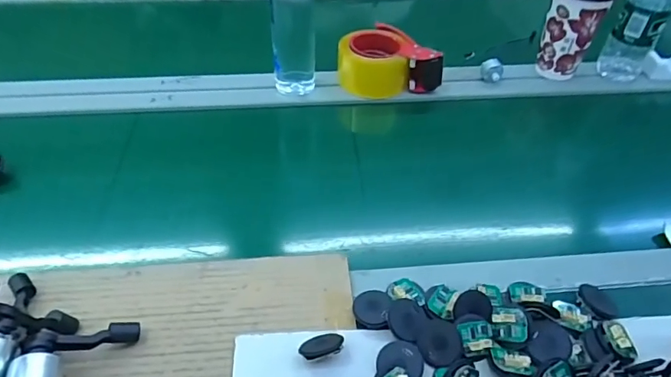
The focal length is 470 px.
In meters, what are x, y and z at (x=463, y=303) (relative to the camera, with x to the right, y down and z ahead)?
(0.114, 0.103, 0.421)

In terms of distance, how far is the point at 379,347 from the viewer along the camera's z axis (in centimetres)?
40.5

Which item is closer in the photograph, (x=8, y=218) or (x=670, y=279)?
(x=670, y=279)

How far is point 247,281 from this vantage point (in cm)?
45.9

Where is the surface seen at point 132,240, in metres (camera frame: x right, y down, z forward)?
(-0.457, 0.118, 1.058)

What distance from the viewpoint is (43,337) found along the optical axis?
36.0 centimetres

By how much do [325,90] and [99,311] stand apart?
43.6cm

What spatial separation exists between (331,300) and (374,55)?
42.3 centimetres

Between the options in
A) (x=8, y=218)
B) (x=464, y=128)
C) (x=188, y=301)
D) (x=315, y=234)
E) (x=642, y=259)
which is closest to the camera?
(x=188, y=301)

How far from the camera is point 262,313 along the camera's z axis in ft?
1.432

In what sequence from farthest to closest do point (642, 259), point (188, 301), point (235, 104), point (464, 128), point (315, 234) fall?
1. point (315, 234)
2. point (464, 128)
3. point (235, 104)
4. point (642, 259)
5. point (188, 301)

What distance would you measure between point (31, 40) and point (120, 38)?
1.277 ft

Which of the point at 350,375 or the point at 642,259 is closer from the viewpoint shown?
the point at 350,375

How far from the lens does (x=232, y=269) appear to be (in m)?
0.471

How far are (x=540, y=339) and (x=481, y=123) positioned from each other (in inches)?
18.61

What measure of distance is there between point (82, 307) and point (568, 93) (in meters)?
0.709

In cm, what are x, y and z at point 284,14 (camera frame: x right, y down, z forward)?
(-6.7, -22.9, 62.1)

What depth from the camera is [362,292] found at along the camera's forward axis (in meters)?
0.451

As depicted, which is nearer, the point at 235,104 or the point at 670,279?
the point at 670,279

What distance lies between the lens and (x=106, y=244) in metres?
1.034

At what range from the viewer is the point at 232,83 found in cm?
71.3

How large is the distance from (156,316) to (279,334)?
0.376ft

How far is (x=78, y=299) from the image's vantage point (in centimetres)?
43.4
